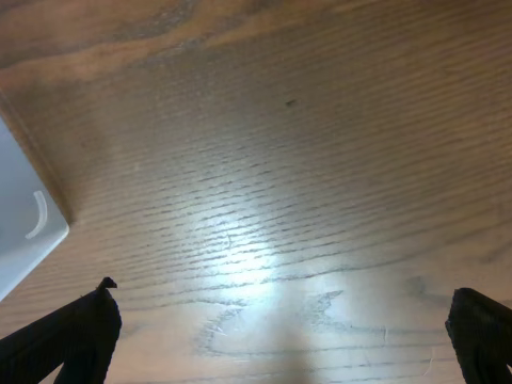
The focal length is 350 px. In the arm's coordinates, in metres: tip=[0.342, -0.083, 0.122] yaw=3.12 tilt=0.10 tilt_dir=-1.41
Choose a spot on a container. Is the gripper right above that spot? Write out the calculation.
Container: pixel (4, 227)
Going straight down, the gripper lands at: (285, 176)
Error right in the image ≈ -0.200 m
Error up in the image ≈ -0.042 m
Image right, in the arm's axes = (cos(yaw), sin(yaw)) = (cos(3.12), sin(3.12)) = (-1.000, 0.022)
Image up, in the arm's axes = (-sin(yaw), cos(yaw)) = (-0.022, -1.000)
Move = error right * image right + error up * image up = -0.200 * (-1.000, 0.022) + (-0.042) * (-0.022, -1.000) = (0.201, 0.038) m
Goal = tip + move = (0.342, -0.083) + (0.201, 0.038) = (0.543, -0.045) m
Distance to move = sqrt(0.201^2 + 0.038^2) = 0.205 m
Lined up (within 0.02 m)? 0.205 >= 0.02, so no
